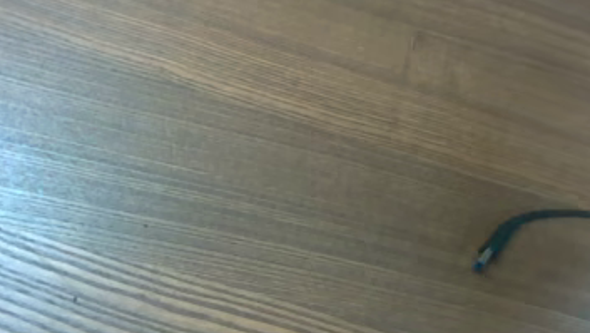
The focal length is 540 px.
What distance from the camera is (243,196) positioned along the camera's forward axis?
0.35 metres

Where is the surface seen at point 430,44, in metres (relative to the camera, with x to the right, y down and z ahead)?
(0.102, -0.092, 0.407)

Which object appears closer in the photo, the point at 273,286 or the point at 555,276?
the point at 273,286

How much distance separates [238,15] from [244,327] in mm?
213

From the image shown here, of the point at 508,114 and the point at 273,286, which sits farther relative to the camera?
the point at 508,114

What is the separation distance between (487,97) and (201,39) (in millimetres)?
212

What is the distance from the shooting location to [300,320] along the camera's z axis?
32.9 centimetres

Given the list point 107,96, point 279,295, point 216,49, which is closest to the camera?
point 279,295

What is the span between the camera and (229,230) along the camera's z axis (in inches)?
13.34

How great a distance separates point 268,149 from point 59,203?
0.13 m

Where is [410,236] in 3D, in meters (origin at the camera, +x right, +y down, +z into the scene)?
(0.077, 0.047, 0.357)

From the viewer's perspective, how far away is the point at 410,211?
363 mm

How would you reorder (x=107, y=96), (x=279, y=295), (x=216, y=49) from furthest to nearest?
(x=216, y=49)
(x=107, y=96)
(x=279, y=295)

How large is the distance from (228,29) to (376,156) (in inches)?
5.36

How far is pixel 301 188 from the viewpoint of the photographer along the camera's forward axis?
0.35 metres

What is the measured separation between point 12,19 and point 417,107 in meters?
0.28

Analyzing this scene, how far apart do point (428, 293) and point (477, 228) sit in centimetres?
5.9

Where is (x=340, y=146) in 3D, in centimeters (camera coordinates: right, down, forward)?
(3.1, -1.3, 36.9)

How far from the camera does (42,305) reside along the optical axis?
12.15 inches

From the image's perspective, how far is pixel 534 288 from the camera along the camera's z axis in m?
0.36

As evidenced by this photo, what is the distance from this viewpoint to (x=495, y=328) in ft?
1.14

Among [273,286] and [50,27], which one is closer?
[273,286]

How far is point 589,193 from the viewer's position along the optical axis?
0.39 m
